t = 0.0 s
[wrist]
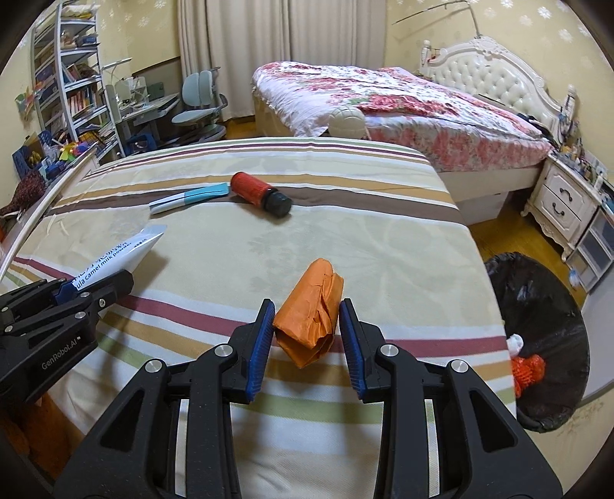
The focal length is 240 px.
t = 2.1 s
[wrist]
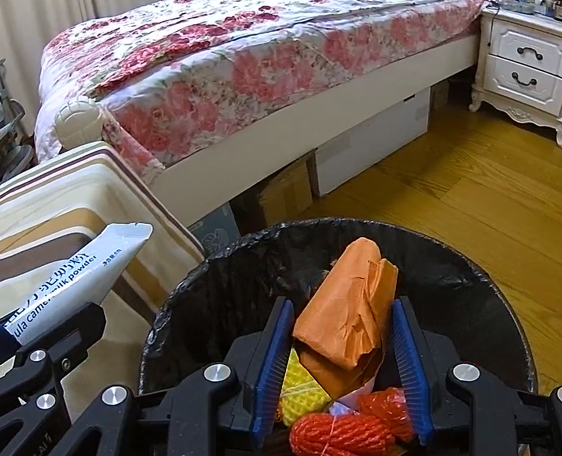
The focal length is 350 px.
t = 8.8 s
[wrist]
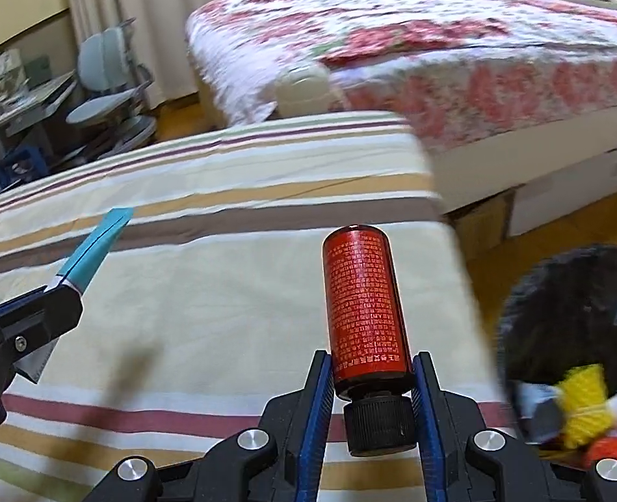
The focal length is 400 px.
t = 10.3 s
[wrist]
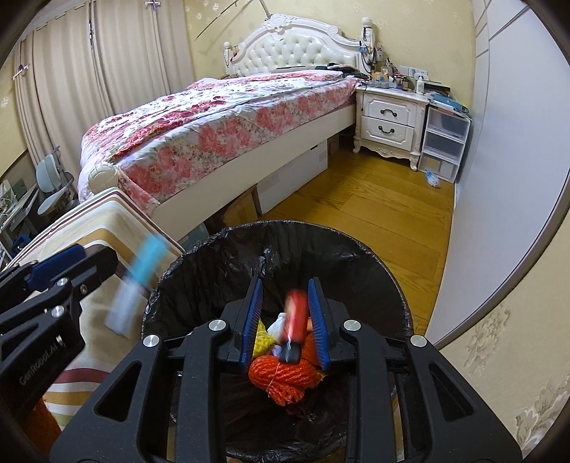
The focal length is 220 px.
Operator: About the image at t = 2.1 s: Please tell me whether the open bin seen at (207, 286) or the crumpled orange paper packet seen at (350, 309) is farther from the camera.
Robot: The open bin
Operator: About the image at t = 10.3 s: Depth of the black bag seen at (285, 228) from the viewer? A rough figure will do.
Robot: Approximately 11 inches
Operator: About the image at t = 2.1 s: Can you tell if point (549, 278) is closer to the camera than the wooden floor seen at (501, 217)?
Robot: Yes
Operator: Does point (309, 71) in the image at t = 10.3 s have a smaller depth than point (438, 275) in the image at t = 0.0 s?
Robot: No
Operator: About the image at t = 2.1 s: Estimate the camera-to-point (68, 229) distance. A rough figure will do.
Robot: Approximately 10 inches
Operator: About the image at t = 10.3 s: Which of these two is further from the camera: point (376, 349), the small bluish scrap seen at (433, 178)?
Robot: The small bluish scrap seen at (433, 178)
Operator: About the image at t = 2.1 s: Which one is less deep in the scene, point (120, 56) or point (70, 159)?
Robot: Point (70, 159)
